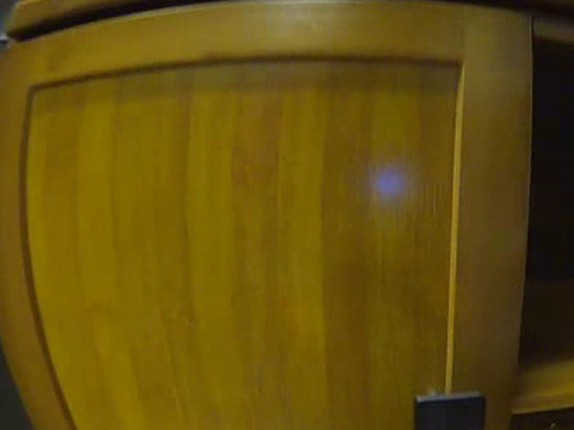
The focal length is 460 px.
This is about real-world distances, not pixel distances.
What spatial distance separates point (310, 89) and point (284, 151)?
0.03 m

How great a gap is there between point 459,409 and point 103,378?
0.17 metres

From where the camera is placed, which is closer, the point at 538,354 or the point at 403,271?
the point at 403,271

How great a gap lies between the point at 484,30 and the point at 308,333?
0.16 metres

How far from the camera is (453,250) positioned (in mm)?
169

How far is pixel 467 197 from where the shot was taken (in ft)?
0.54

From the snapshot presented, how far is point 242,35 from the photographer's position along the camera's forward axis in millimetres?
168

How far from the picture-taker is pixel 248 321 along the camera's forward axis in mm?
185

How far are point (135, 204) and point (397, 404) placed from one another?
15.1cm

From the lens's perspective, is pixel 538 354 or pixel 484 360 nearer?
pixel 484 360

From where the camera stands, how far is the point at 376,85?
166mm

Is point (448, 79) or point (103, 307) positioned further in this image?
point (103, 307)

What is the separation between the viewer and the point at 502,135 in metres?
0.16

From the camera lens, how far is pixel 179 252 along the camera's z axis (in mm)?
185

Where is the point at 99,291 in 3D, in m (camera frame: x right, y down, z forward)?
(-0.089, 0.035, 0.193)

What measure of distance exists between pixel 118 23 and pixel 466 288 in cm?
20.1

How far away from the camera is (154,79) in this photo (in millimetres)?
177

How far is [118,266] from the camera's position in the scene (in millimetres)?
189

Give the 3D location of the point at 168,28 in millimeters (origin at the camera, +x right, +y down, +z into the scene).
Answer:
(-56, -87, 172)

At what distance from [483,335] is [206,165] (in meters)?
0.14

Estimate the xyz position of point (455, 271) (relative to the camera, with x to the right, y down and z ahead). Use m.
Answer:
(0.067, 0.026, 0.169)
